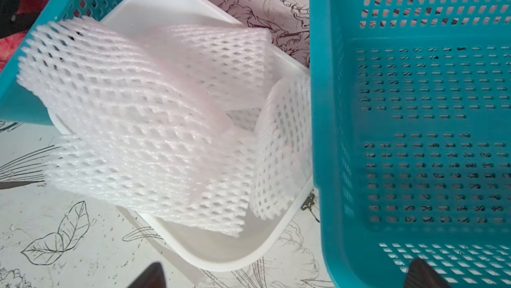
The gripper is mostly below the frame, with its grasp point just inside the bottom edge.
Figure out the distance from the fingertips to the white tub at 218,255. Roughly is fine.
13 centimetres away.

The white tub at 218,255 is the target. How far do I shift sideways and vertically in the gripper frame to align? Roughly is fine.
You'd move 5 centimetres left and 9 centimetres down.

